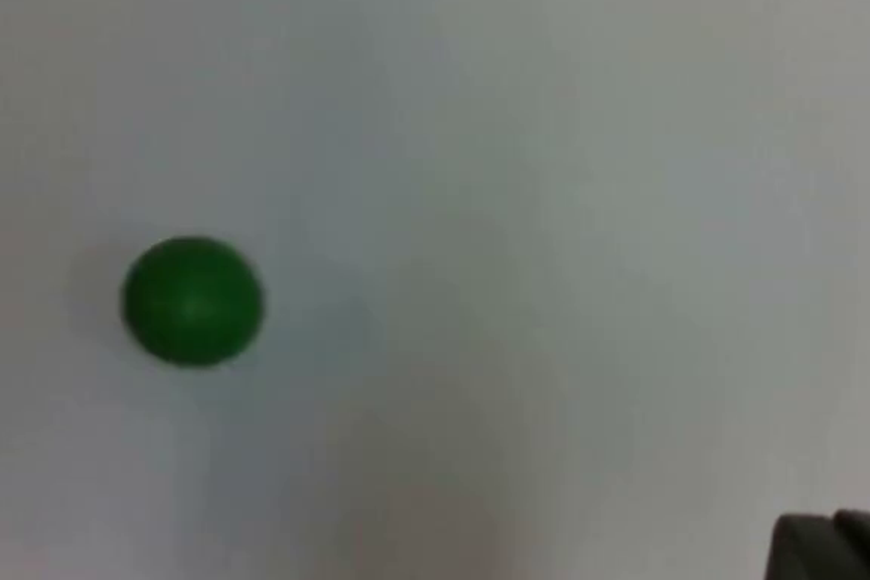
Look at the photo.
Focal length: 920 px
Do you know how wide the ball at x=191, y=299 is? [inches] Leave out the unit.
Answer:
1.7
